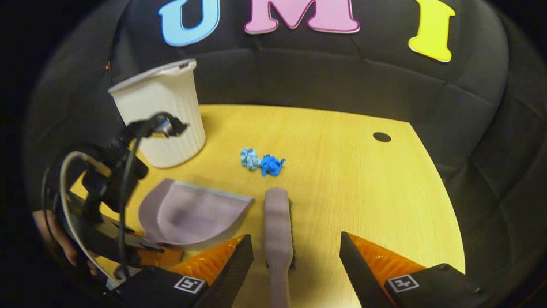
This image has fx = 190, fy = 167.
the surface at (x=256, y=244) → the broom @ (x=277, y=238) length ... 5.2cm
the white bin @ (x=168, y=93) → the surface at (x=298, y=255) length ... 37.6cm
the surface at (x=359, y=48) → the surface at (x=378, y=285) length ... 54.2cm
